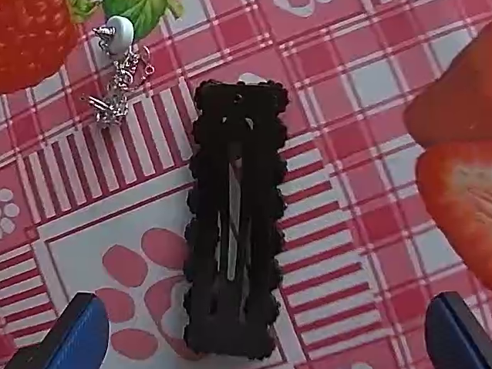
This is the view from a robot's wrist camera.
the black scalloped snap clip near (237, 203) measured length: 0.078 m
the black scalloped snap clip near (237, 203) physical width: 0.025 m
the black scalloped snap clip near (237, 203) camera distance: 0.135 m
